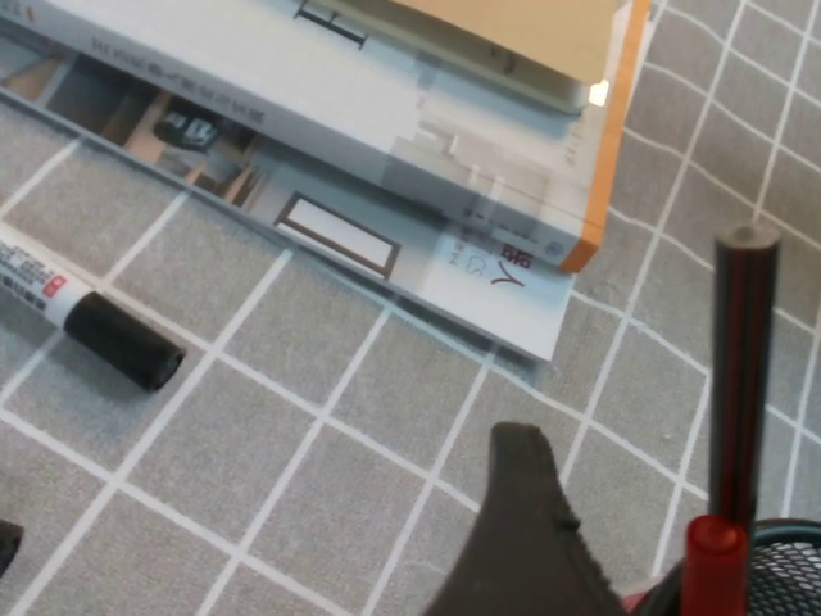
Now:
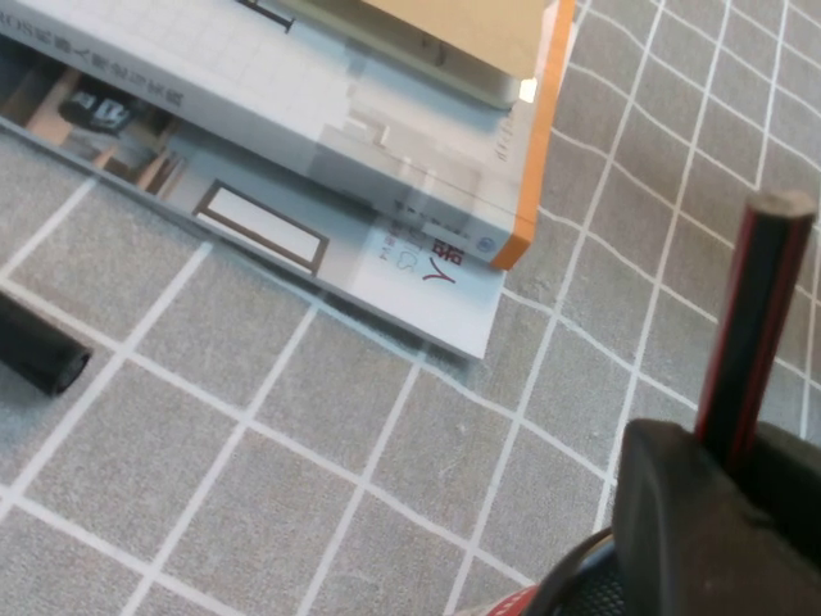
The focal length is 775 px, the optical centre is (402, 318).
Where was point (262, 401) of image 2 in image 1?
[337, 398]
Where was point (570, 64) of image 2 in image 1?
[645, 64]
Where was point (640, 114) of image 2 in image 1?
[720, 112]
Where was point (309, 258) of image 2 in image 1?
[382, 264]
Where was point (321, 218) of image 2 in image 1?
[394, 226]
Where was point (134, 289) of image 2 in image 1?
[221, 295]
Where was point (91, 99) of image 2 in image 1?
[182, 119]
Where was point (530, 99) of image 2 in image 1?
[601, 102]
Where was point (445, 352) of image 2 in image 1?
[514, 354]
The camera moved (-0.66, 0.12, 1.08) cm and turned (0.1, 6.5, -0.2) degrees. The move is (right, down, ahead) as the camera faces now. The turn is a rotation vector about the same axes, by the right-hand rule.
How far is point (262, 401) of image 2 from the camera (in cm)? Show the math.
Same point in image 1: (337, 398)
Lens distortion: small
Without the rotation = (337, 398) rotated by (-0.1, -6.5, 0.2) degrees = (247, 400)
Parallax in x = 247 - 262 = -15 px
Pixels from centre = 247 - 402 = -155 px
Depth = (focal length · move right - pixels from centre · move ahead) / parallax = (775 · (-0.66) - (-155) · 1.08) / (-15) = (-511.5 - (-167.4)) / (-15) = -344.1 / (-15) = 22.9 cm
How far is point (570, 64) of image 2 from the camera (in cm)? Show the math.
Same point in image 1: (645, 64)
Lens distortion: small
Without the rotation = (645, 64) rotated by (-0.1, -6.5, 0.2) degrees = (552, 73)
Parallax in x = 552 - 570 = -18 px
Pixels from centre = 552 - 402 = 150 px
Depth = (focal length · move right - pixels from centre · move ahead) / parallax = (775 · (-0.66) - 150 · 1.08) / (-18) = (-511.5 - 162) / (-18) = -673.5 / (-18) = 37.4 cm
